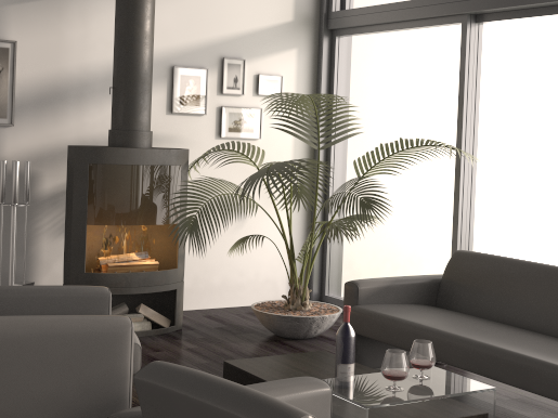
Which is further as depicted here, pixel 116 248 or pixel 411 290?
pixel 116 248

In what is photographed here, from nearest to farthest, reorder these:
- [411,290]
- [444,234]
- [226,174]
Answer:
[411,290], [226,174], [444,234]

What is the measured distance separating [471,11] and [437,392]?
10.3 feet

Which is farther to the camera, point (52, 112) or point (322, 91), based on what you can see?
point (322, 91)

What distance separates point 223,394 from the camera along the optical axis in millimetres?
2498

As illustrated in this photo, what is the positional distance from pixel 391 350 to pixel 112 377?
121 centimetres

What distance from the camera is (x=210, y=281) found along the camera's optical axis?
741 centimetres

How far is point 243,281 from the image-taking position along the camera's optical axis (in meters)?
7.57

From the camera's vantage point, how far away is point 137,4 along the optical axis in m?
6.19

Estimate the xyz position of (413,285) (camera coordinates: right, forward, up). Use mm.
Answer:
(795, 5725, -449)

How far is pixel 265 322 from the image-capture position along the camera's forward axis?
6425 millimetres

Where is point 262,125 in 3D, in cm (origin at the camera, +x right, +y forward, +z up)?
(-13, 753, 66)

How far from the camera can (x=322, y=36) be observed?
301 inches

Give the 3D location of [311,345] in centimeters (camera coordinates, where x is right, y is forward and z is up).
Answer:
(21, 630, -89)

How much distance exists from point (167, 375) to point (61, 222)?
13.9 feet

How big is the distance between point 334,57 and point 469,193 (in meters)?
1.81

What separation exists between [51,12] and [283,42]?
190 cm

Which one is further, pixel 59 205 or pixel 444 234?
pixel 444 234

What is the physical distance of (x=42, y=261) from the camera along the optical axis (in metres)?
6.69

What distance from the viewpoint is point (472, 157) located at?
6.50 meters

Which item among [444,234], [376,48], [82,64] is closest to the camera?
[82,64]

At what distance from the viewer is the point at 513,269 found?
213 inches

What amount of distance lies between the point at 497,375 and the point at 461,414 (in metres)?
0.56
